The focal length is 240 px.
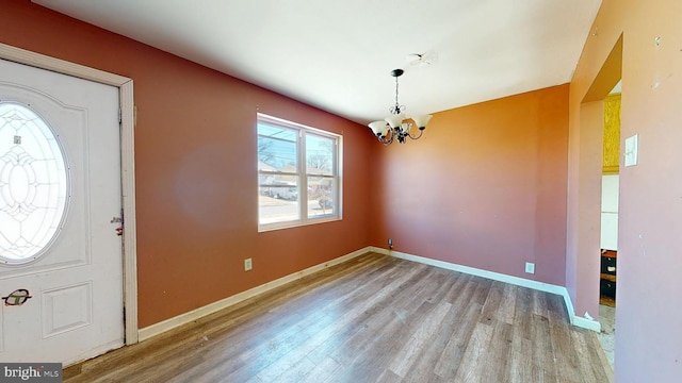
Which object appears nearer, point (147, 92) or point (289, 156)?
point (147, 92)

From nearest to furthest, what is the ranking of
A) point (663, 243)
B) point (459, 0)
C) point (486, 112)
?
point (663, 243), point (459, 0), point (486, 112)

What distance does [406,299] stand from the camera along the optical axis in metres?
2.71

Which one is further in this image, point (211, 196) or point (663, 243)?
point (211, 196)

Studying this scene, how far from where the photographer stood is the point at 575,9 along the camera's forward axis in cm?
160

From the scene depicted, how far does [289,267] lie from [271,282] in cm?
31

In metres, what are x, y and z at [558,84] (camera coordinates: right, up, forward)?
(2.55, 1.25, 2.77)

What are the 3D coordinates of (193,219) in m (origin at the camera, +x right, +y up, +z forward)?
(-1.43, -0.27, 2.29)

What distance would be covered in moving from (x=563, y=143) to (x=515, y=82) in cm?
91

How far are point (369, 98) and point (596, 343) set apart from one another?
326 centimetres

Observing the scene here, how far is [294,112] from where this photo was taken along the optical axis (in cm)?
321

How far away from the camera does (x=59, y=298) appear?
1662mm

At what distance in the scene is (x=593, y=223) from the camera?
6.82ft

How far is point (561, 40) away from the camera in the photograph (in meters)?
1.94

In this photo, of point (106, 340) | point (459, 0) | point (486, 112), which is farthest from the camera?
point (486, 112)

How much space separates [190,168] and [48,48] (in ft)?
3.72

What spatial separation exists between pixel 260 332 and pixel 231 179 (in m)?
1.55

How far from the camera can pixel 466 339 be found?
2006 mm

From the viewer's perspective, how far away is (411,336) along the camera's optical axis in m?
2.05

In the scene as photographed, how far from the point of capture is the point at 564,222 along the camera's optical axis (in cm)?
278

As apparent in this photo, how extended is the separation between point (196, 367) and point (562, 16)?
3610 mm

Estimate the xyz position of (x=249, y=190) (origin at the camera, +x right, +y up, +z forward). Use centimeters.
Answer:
(-106, 1, 275)

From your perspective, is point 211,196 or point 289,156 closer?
point 211,196
